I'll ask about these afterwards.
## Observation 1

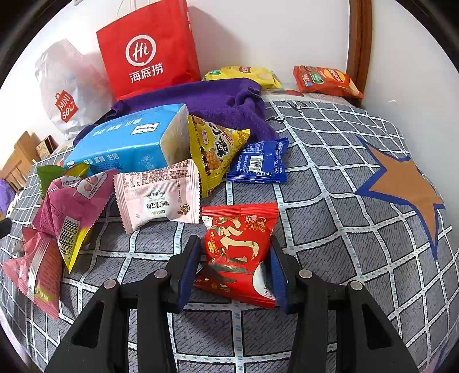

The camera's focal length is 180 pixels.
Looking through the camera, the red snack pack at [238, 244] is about 10.0 cm away.
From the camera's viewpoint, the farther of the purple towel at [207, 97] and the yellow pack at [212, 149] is the purple towel.
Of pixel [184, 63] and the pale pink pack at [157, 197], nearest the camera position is the pale pink pack at [157, 197].
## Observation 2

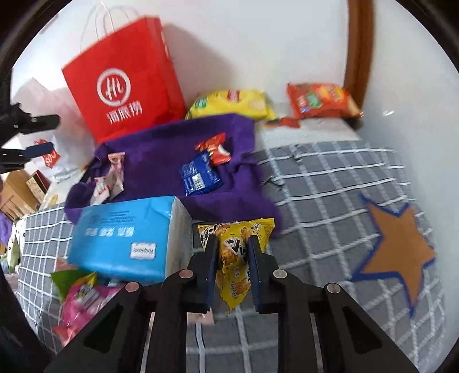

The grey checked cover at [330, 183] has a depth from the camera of 22.3 cm.
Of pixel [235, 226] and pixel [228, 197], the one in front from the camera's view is pixel [235, 226].
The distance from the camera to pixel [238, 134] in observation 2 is 27.3 cm.
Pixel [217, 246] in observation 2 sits 10.9 cm from the camera.
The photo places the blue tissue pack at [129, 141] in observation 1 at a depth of 13.3 cm.
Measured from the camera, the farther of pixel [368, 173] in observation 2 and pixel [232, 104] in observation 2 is pixel [232, 104] in observation 2.
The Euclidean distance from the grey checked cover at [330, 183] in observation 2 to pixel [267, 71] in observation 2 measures 32.3 cm.
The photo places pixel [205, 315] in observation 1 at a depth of 8.7 cm.
